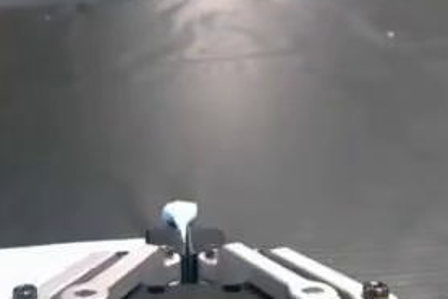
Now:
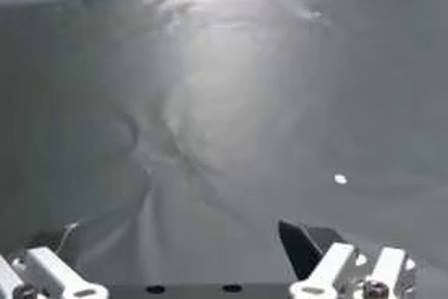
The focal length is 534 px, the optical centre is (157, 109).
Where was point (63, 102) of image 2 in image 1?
[44, 181]
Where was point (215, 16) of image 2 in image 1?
[253, 35]
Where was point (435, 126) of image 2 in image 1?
out of view
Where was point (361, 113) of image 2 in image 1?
out of view
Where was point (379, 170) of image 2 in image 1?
out of view
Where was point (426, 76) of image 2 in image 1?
out of view
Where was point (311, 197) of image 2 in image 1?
out of view
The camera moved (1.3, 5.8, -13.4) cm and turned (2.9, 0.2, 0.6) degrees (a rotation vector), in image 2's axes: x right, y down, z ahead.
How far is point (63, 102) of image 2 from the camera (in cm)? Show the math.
In image 1: (44, 181)
Lens distortion: small
With the camera's turn undone = (44, 181) rotated by (-2.9, -0.2, -0.6) degrees = (42, 210)
Parallax in y = 210 - 102 = 108 px
Pixels from centre = 210 - 109 = 101 px
Depth = (focal length * move down - pixels from centre * move ahead) / parallax = (534 * 5.8 - 101 * (-13.4)) / 108 = (3097.2 - (-1353.4)) / 108 = 4450.6 / 108 = 41.2 cm
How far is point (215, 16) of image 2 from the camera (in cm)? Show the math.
In image 1: (253, 35)
Lens distortion: small
With the camera's turn undone = (253, 35) rotated by (-2.9, -0.2, -0.6) degrees = (250, 61)
Parallax in y = 61 - 16 = 45 px
Pixels from centre = 61 - 109 = -48 px
Depth = (focal length * move down - pixels from centre * move ahead) / parallax = (534 * 5.8 - (-48) * (-13.4)) / 45 = (3097.2 - 643.2) / 45 = 2454 / 45 = 54.5 cm
